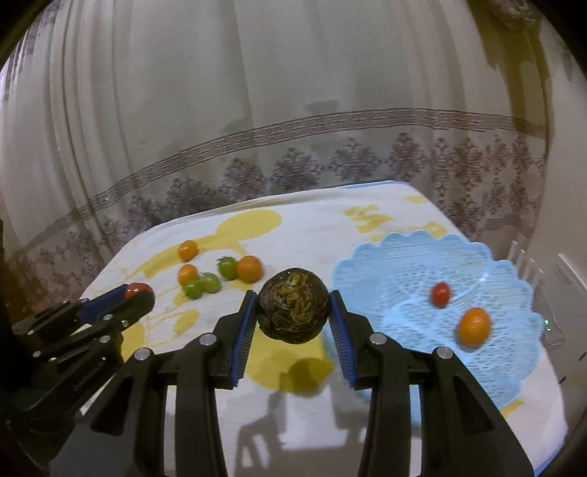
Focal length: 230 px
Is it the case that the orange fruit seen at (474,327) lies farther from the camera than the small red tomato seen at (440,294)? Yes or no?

No

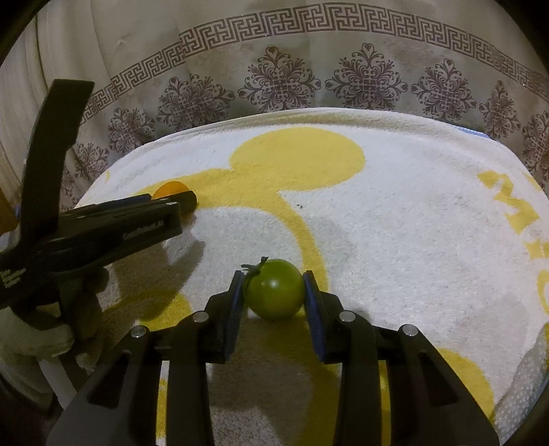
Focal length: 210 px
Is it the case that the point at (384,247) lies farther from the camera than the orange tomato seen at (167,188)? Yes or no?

No

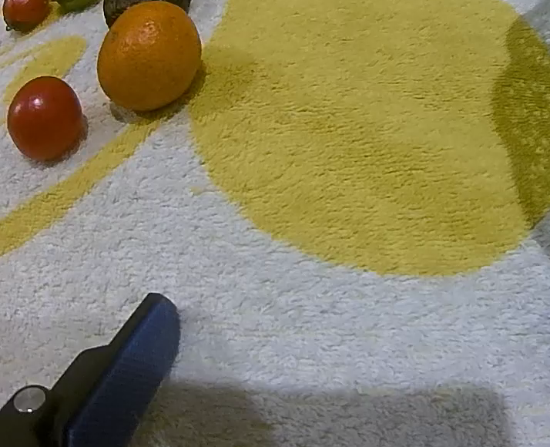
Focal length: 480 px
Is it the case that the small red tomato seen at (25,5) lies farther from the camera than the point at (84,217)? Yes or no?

Yes

